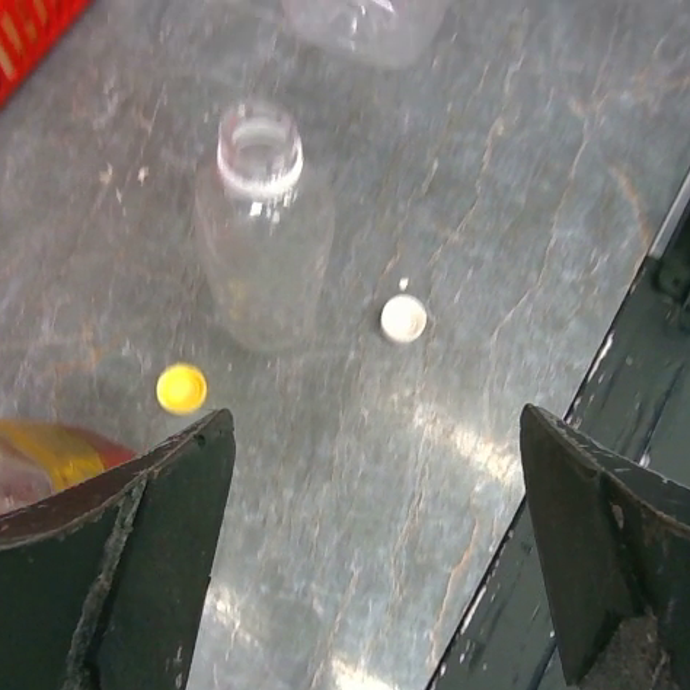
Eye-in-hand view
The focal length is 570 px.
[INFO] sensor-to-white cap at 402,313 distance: 39.9 centimetres
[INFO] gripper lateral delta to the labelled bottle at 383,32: 0.3 centimetres right
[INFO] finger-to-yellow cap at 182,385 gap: 25.4 centimetres
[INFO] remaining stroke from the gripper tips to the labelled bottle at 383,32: 41.9 centimetres
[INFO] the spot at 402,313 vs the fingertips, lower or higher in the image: higher
